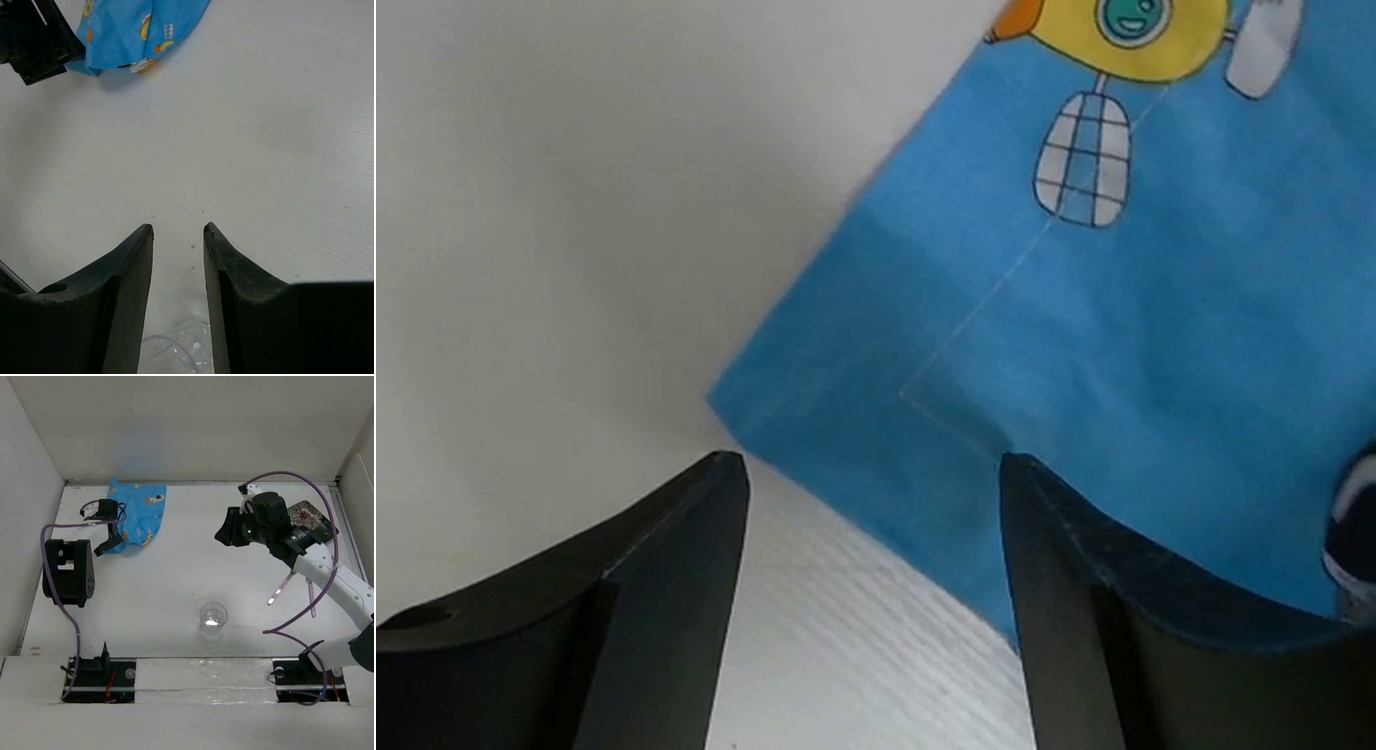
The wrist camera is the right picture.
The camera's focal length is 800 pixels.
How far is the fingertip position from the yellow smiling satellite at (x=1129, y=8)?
The yellow smiling satellite at (x=1129, y=8) is 3.5 inches away.

